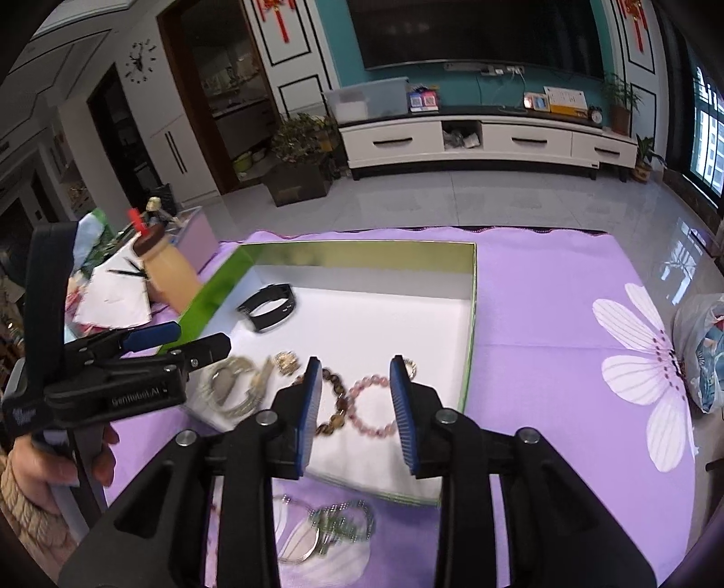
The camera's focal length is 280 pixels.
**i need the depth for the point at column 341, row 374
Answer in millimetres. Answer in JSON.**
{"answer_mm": 251}

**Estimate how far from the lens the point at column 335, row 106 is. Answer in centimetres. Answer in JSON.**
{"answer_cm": 138.7}

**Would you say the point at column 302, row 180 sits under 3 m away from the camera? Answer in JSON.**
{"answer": true}

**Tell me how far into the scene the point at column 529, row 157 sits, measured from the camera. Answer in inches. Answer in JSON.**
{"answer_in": 51.4}

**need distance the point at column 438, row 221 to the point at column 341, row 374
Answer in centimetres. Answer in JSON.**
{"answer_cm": 110.8}

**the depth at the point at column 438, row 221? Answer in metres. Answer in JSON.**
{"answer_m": 1.209}

